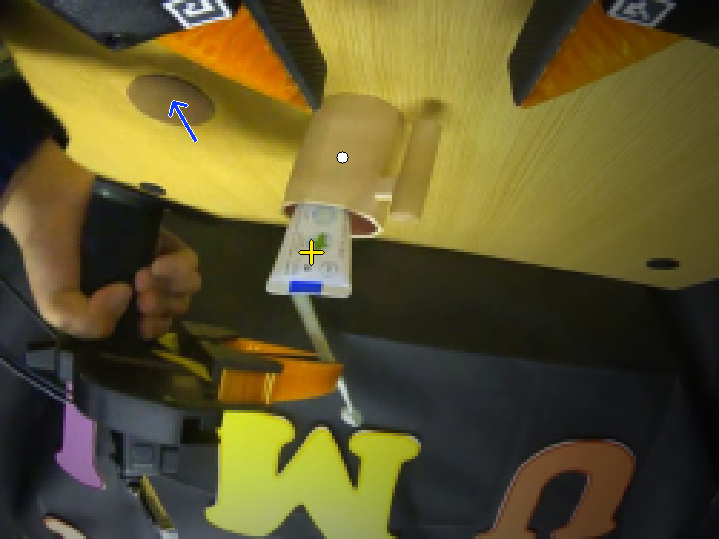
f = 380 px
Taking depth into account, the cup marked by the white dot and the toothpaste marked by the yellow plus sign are 3 inches apart.
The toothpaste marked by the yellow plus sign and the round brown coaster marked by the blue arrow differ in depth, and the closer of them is the toothpaste.
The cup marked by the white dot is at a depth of 9 inches.
